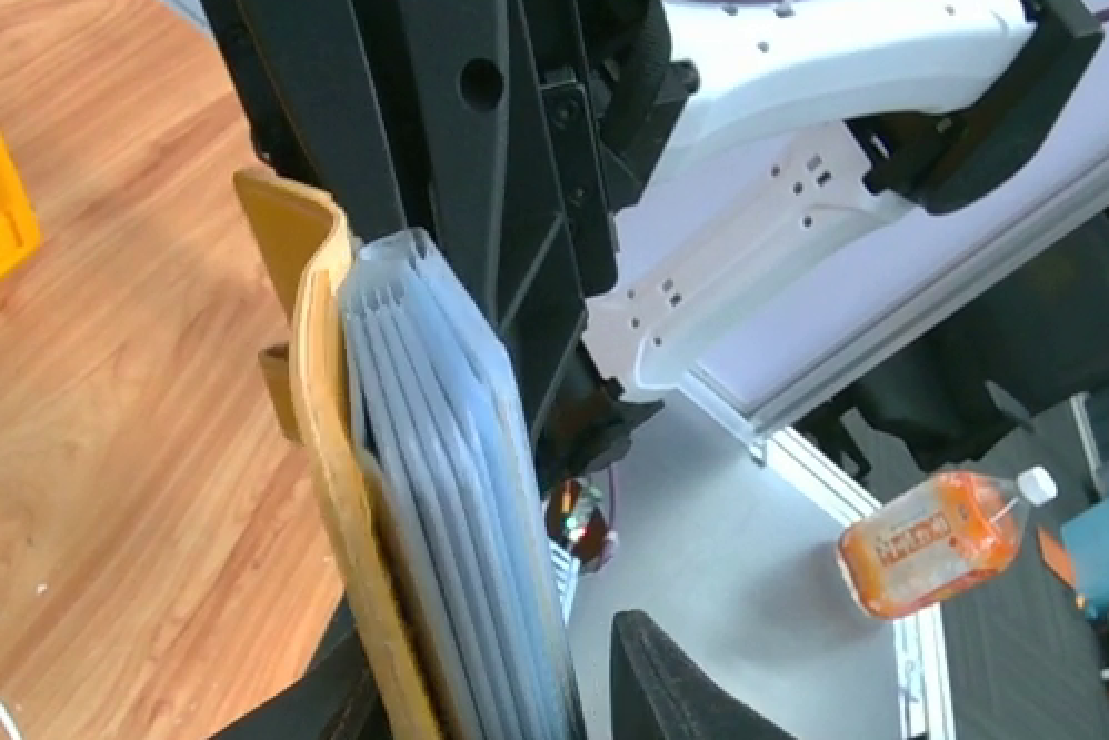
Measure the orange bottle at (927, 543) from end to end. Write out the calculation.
True size ≈ 20.1 cm
Endpoints: (850, 582), (1052, 481)
Size in pixels = √((1052 − 850)² + (582 − 481)²) = 226 px
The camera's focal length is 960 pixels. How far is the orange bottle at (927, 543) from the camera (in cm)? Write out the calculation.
Depth = focal length × true size / size in pixels = 960 × 20.1 / 226 = 85.4 cm
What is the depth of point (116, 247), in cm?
60.0
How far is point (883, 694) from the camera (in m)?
0.900
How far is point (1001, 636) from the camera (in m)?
3.252
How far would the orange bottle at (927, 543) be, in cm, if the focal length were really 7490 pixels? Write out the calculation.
Depth = focal length × true size / size in pixels = 7490 × 20.1 / 226 = 666.1 cm
